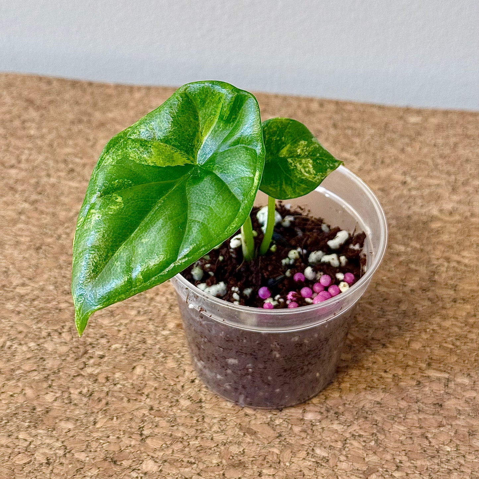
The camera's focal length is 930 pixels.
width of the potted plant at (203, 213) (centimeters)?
~9.0 cm.
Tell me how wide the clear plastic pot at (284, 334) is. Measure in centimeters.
~5.8 cm.
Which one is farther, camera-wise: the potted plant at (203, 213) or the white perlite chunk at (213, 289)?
The white perlite chunk.
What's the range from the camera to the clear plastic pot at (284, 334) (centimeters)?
~28.1 cm.
